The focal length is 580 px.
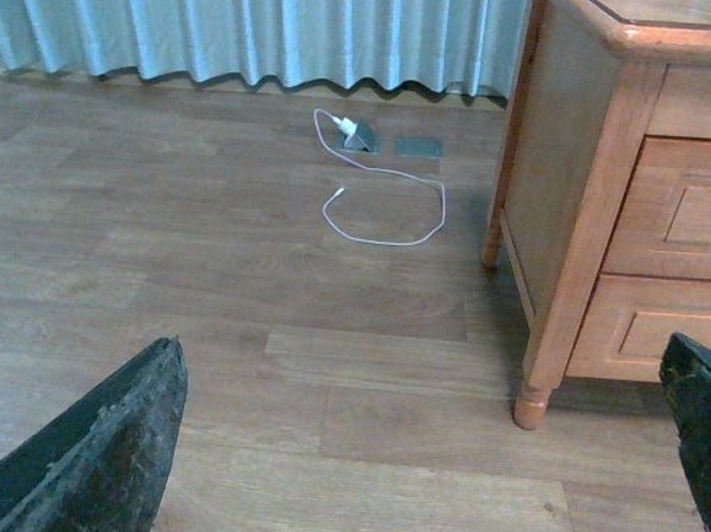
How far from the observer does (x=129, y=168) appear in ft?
4.296

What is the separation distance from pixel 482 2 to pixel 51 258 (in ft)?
4.137

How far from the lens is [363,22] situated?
5.343 ft

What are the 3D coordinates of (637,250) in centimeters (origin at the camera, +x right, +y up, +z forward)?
(27.7, 1.6, 56.5)

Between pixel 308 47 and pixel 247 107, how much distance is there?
262 mm

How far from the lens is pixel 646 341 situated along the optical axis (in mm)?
636

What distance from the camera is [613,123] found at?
0.488 meters

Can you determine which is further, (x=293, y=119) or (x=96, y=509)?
(x=293, y=119)

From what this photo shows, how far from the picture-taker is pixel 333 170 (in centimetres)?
134.1

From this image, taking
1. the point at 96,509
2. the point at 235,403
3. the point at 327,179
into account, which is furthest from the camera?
the point at 327,179

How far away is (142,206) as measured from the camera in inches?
46.28

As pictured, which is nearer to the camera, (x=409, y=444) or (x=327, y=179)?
(x=409, y=444)

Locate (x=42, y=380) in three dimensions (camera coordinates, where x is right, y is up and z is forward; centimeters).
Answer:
(-43.2, -15.8, 80.2)

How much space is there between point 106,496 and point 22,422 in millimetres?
792

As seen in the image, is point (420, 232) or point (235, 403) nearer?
point (235, 403)

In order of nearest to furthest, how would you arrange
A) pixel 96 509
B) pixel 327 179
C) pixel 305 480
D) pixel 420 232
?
1. pixel 96 509
2. pixel 305 480
3. pixel 420 232
4. pixel 327 179

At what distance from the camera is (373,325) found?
35.98 inches

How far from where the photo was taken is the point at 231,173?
1.309 m

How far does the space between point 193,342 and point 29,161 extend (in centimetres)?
76.2

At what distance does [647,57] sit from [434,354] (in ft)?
1.727

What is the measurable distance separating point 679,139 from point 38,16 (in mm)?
1760

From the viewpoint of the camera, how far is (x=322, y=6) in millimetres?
1612

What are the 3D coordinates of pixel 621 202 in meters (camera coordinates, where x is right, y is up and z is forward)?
(0.249, 0.060, 0.536)
